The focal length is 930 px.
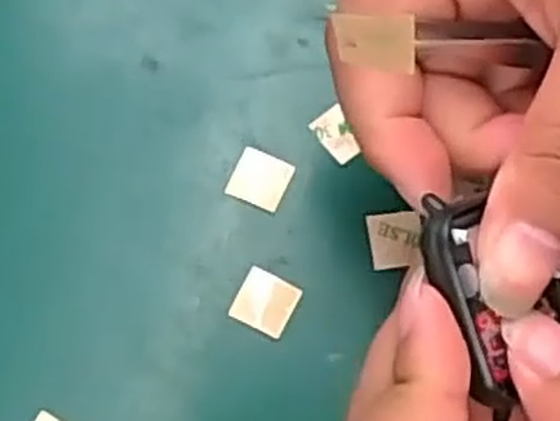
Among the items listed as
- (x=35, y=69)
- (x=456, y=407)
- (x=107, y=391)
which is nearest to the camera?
(x=456, y=407)

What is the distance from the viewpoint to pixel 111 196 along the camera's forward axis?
0.846 ft

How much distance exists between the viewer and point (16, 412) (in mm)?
239

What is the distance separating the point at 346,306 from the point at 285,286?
1.7 cm

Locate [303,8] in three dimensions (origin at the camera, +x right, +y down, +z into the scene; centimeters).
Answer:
(0.7, -6.0, 27.7)

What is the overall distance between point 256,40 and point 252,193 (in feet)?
0.157

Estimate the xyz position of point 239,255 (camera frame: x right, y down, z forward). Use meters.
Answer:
(-0.011, 0.012, 0.255)

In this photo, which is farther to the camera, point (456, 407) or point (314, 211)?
point (314, 211)

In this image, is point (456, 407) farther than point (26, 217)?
No

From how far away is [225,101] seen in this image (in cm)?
26.8

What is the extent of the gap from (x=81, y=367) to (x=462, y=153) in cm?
11.2

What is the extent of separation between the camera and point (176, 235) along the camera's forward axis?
25.5cm

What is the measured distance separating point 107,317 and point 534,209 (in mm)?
116

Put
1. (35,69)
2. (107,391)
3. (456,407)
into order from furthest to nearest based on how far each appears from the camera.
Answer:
(35,69) > (107,391) > (456,407)

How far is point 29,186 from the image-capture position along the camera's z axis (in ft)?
0.848

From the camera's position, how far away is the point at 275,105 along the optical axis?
0.882 ft

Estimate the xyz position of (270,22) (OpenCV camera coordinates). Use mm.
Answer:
(-3, -56, 276)

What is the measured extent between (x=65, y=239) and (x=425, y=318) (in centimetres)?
11.3

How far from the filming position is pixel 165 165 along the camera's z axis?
0.856ft

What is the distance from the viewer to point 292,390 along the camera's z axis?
0.244 meters

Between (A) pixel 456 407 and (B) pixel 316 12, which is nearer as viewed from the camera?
(A) pixel 456 407

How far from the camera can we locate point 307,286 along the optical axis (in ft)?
0.832
